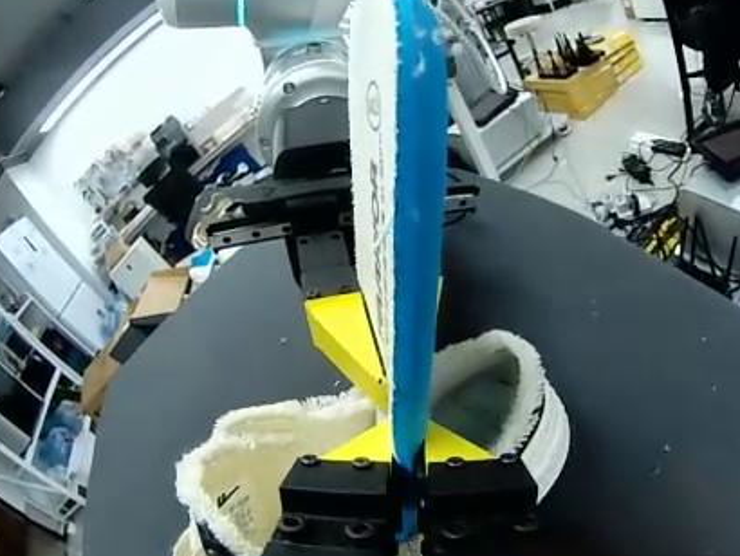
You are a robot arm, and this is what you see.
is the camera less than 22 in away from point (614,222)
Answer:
nope
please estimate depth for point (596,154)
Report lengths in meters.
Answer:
about 1.461 m
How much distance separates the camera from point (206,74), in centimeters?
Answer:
about 369.7 cm
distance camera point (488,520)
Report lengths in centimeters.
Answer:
about 6.7 cm
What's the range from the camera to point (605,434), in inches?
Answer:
about 5.6 in
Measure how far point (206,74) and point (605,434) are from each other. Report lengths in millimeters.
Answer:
about 4765 mm
